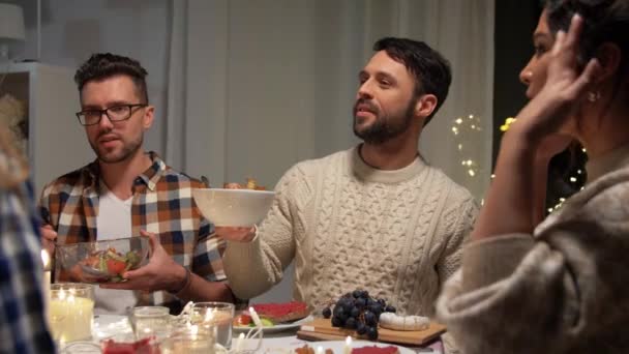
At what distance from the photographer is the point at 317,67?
3.57 m

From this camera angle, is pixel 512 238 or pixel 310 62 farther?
pixel 310 62

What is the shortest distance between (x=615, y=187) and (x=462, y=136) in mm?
2195

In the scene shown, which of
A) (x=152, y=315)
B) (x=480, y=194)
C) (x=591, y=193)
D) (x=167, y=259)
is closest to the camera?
(x=591, y=193)

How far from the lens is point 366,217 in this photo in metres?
2.51

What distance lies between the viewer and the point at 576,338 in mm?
1032

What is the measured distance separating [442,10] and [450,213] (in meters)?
1.13

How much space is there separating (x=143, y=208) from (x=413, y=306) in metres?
1.01

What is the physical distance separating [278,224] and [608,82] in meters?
1.55

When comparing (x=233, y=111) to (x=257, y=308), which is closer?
(x=257, y=308)

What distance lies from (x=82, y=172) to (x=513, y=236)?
1.96 m

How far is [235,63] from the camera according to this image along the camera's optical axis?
3.58 meters

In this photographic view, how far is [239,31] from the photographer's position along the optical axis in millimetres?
3576

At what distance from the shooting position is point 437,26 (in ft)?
10.6

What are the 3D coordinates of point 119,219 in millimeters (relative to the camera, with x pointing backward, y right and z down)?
(-2604, -693, 153)

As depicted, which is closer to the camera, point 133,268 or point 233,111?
point 133,268

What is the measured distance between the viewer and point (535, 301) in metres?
1.03

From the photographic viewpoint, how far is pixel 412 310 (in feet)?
7.94

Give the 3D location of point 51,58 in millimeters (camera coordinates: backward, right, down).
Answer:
(-3869, -1390, -625)

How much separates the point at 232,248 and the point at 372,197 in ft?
1.77

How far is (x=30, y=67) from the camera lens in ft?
10.5

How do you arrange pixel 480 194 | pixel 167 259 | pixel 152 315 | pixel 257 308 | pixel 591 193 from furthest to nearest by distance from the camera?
pixel 480 194 → pixel 167 259 → pixel 257 308 → pixel 152 315 → pixel 591 193

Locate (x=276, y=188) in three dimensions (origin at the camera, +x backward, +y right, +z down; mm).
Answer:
(-2645, -136, 43)
